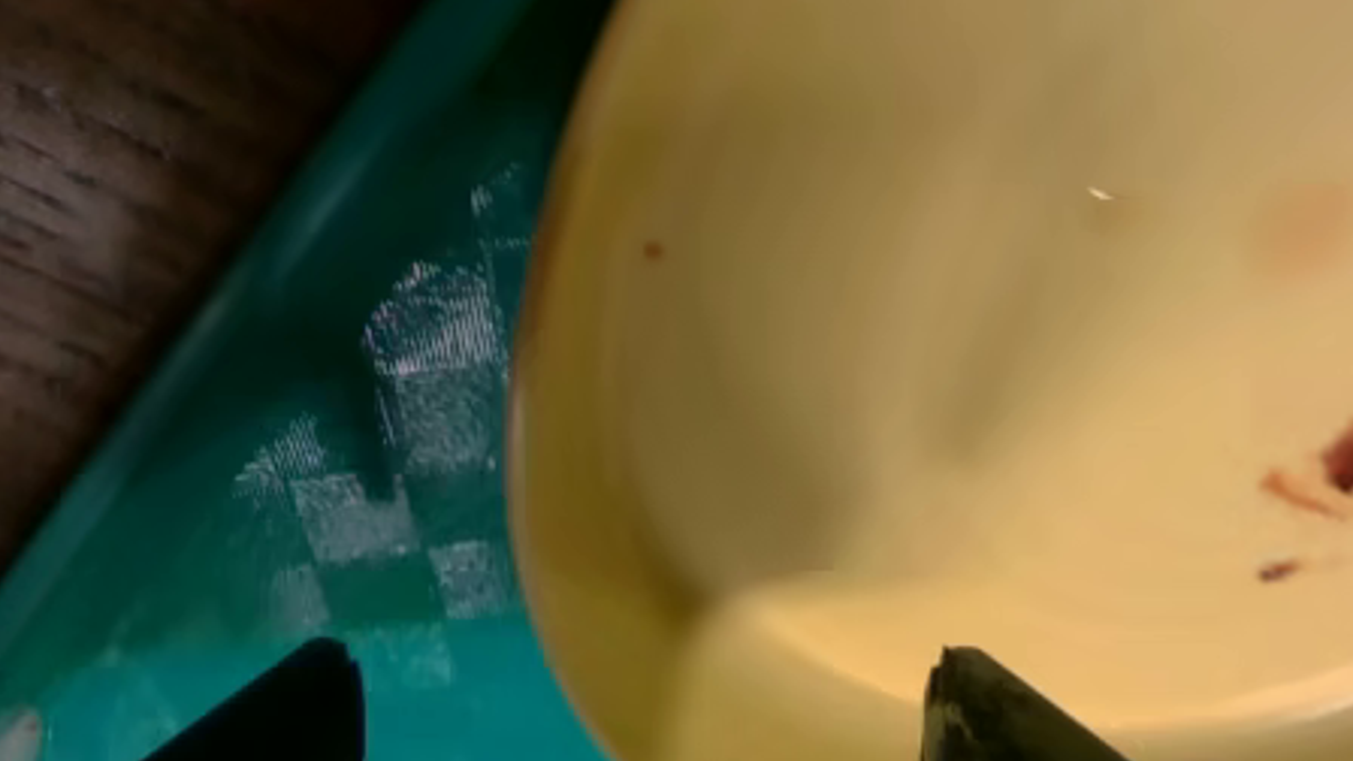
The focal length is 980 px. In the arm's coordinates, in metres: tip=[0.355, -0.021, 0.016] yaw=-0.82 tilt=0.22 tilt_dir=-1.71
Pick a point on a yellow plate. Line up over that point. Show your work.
Yellow plate: at (1067, 306)
Going straight down, the gripper lands at: (624, 620)
Error right in the picture ≈ 0.047 m
Error up in the picture ≈ 0.029 m
Picture right, in the arm's axes = (cos(yaw), sin(yaw)) = (cos(-0.82), sin(-0.82)) = (0.682, -0.731)
Picture up, in the arm's axes = (-sin(yaw), cos(yaw)) = (0.731, 0.682)
Move = error right × picture right + error up × picture up = 0.047 × (0.682, -0.731) + 0.029 × (0.731, 0.682) = (0.053, -0.015) m
Goal = tip + move = (0.355, -0.021) + (0.053, -0.015) = (0.408, -0.036) m
Length of the move = √(0.053² + (-0.015)²) = 0.055 m
Lined up before moving (within 0.02 m)? 0.055 ≥ 0.02, so no
